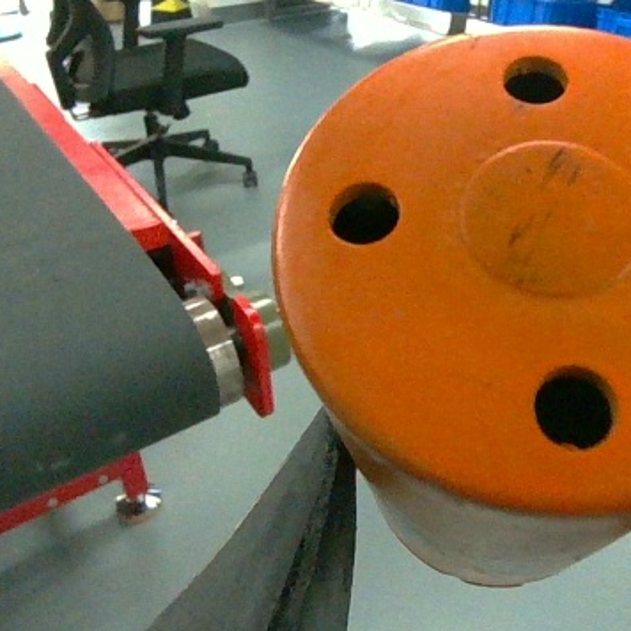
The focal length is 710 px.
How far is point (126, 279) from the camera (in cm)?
52.0
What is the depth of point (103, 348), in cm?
46.2
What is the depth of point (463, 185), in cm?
6.4
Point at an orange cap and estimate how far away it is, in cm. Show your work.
Pixel: (553, 279)
Edges: (557, 29), (557, 514)
Size in the image = 514 - 29 = 485 px
Actual size ~ 4.5 cm
Distance from the camera = focal length * actual size / size in the image = 710 * 4.5 / 485 = 6.6 cm
